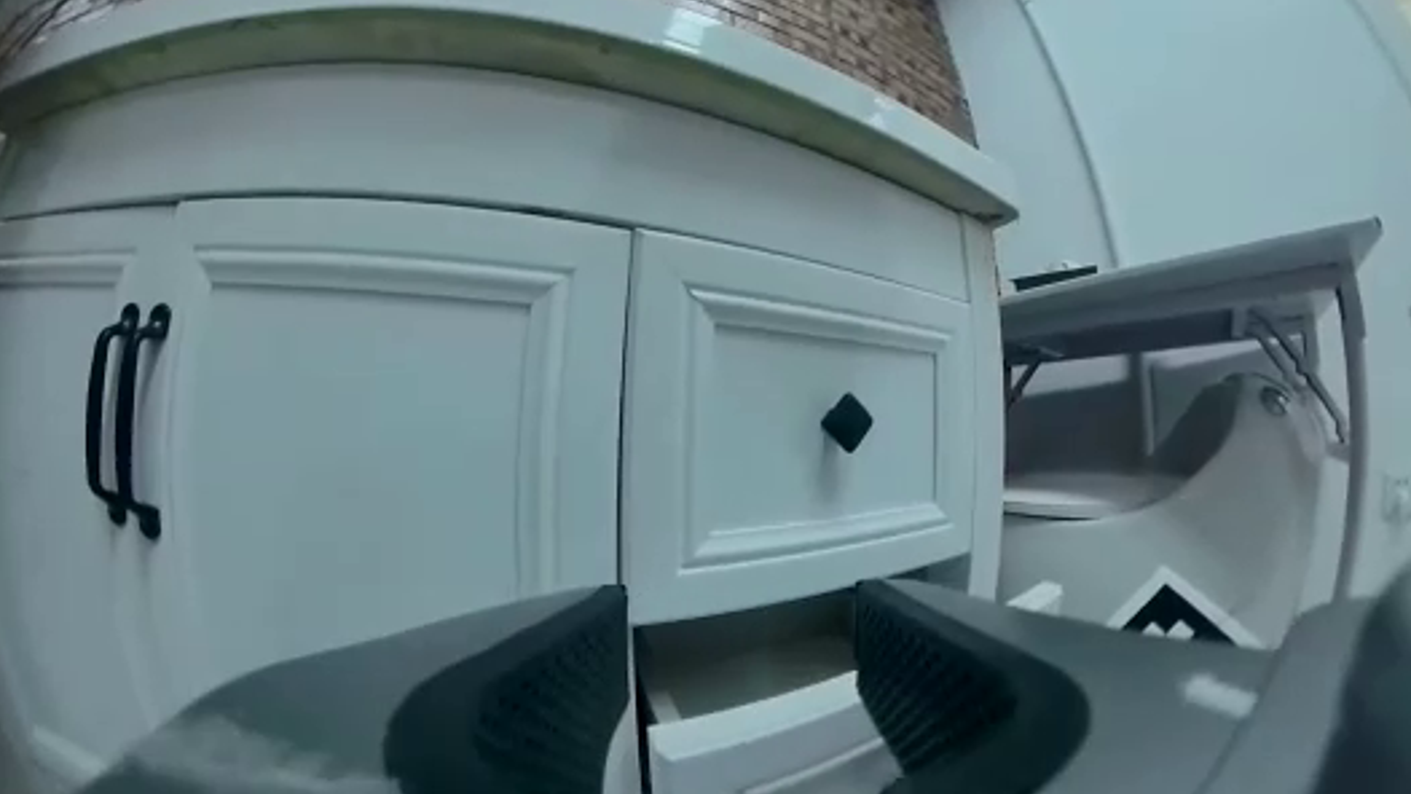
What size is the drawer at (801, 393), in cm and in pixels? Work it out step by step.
Actual size ≈ 21.0 cm
Edge pixels: (795, 596), (805, 264)
Size in pixels = √((805 − 795)² + (596 − 264)²) = 332 px
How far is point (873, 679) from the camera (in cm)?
7.8
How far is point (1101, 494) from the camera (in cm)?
46.5
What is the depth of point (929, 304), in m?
0.298
